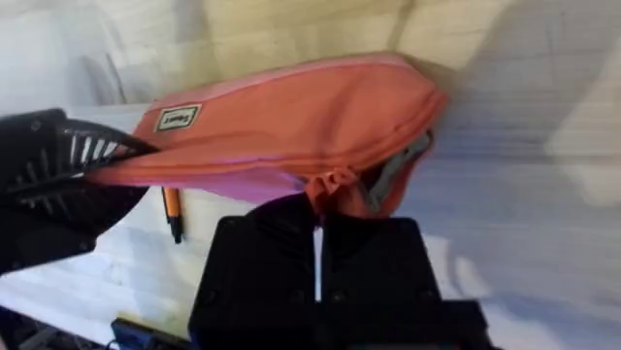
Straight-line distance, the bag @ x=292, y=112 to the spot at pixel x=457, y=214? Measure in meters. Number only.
0.130
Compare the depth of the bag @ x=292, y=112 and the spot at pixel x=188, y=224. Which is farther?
spot at pixel x=188, y=224
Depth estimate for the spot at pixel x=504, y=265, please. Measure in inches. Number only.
9.4
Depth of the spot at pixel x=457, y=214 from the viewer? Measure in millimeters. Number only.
238
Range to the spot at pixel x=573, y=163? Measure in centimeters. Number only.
20.0
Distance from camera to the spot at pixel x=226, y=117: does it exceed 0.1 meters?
Yes
